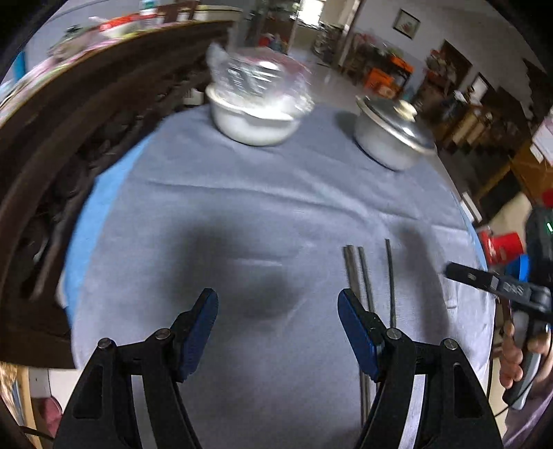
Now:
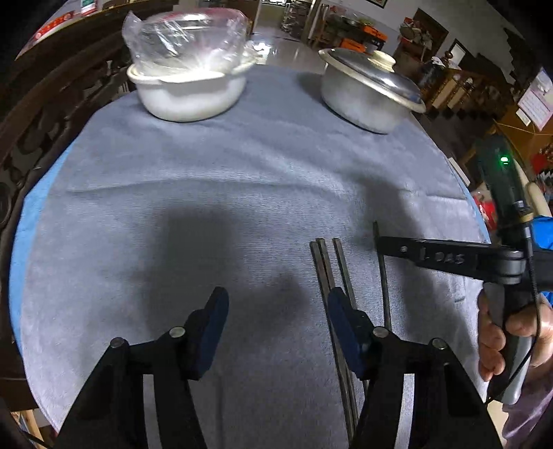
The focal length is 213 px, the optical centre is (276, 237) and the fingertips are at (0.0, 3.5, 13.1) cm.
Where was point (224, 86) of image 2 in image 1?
[288, 124]
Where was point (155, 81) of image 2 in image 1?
[237, 110]
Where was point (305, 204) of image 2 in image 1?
[339, 220]
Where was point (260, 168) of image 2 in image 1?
[309, 190]
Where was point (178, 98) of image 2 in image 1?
[252, 127]
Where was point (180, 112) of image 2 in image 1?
[250, 137]
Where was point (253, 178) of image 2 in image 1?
[304, 197]
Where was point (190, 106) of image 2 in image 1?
[260, 135]
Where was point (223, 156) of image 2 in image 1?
[282, 178]
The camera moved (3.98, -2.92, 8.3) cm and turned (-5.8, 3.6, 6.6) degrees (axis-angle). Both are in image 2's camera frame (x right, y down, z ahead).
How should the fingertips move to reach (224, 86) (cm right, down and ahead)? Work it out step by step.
Same point in image 1: (288, 124)
Lens distortion: too large to triangulate
Depth ≈ 20.9 cm
Right of the camera ≈ -6.4 cm
Down from the camera ≈ -18.7 cm
Offset = (right, down, depth) − fingertips = (-6.4, -18.7, 20.9) − (0.0, 3.5, 13.1) = (-6.4, -22.2, 7.8) cm
If I closed now, would that point be between the fingertips? no
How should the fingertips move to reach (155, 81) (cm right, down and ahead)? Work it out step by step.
Same point in image 1: (237, 110)
Lens distortion: too large to triangulate
Depth ≈ 16.5 cm
Right of the camera ≈ -14.0 cm
Down from the camera ≈ -17.9 cm
Offset = (right, down, depth) − fingertips = (-14.0, -17.9, 16.5) − (0.0, 3.5, 13.1) = (-14.0, -21.4, 3.4) cm
If I closed now, would that point be between the fingertips? no
